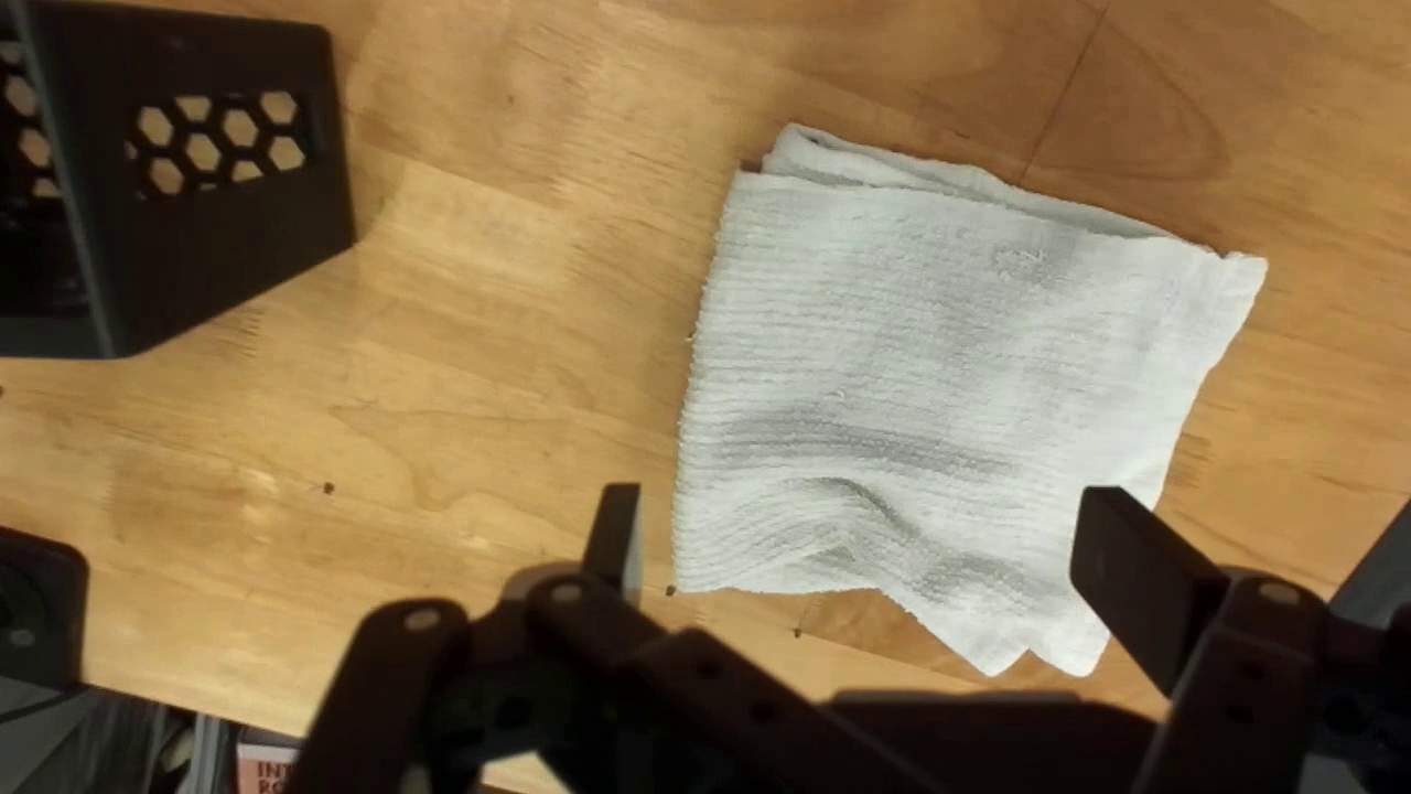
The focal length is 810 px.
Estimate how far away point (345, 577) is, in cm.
38.0
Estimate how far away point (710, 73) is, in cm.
29.4
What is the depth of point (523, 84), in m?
0.295
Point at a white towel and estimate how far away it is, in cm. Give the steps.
Pixel: (937, 342)
Endpoints: (692, 342), (1167, 471)
Size in pixels = sqrt((1167 - 692)^2 + (471 - 342)^2) = 492 px
True size: about 21.3 cm
Depth = focal length * true size / size in pixels = 810 * 21.3 / 492 = 35.1 cm
